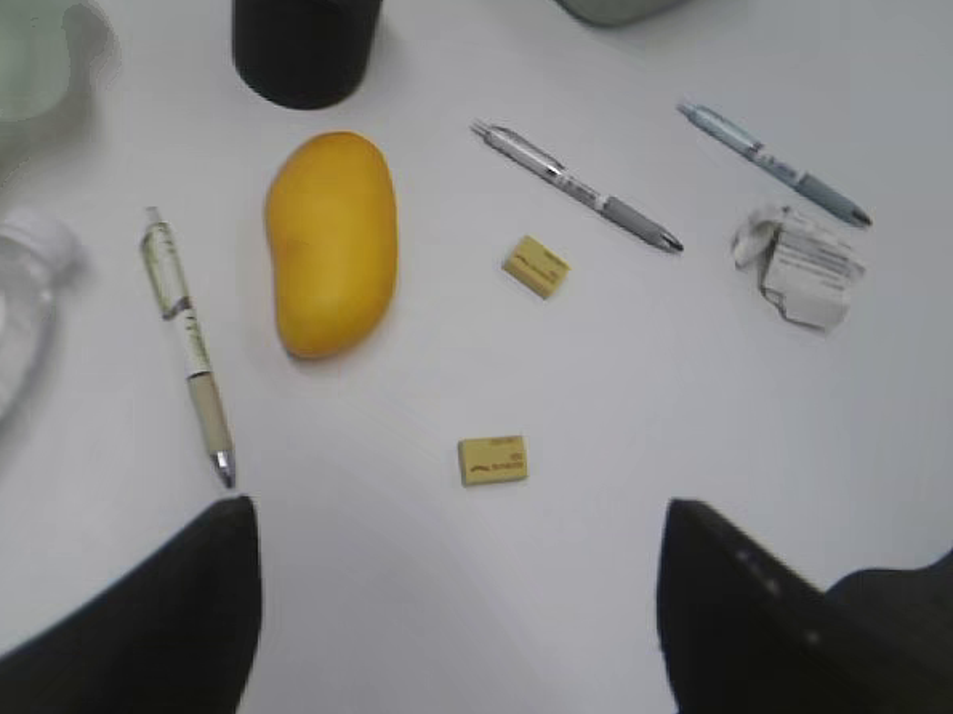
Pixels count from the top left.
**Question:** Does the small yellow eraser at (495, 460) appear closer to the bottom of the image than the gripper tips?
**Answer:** no

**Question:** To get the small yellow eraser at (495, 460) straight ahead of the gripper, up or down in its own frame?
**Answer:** down

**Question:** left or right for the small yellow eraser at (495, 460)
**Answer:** right

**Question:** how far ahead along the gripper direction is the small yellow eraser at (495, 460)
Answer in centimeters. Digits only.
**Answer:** 24.0

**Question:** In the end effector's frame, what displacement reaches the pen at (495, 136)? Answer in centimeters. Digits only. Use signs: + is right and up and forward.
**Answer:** (2.7, 2.4, 37.3)

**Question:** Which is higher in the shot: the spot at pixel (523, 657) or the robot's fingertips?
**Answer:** the robot's fingertips

